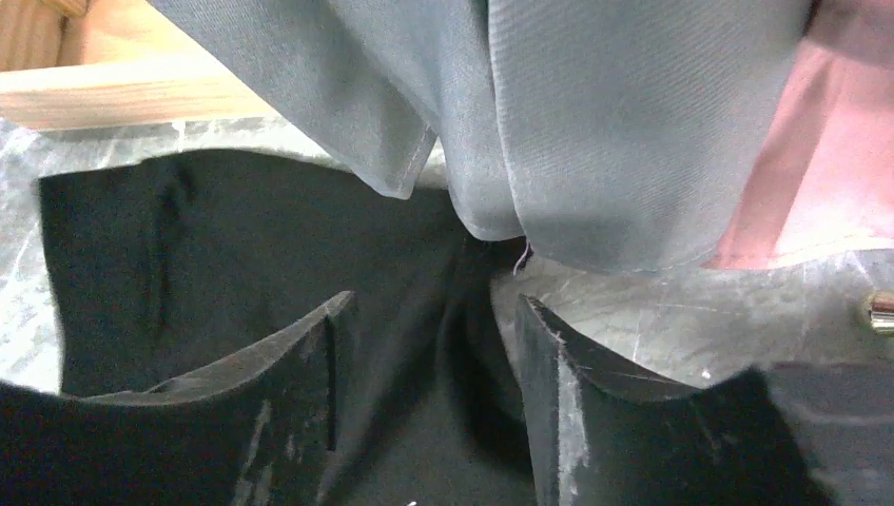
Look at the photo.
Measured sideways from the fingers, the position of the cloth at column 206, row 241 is 169 mm to the left.
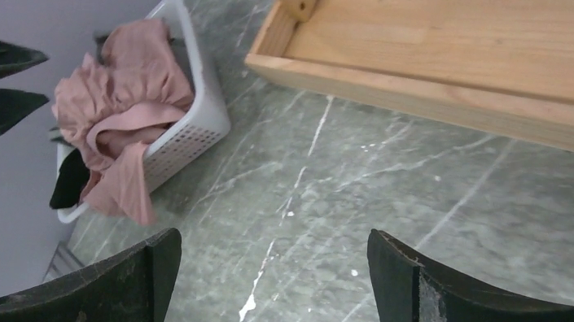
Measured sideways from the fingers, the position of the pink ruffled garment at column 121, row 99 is 223 mm to the left.
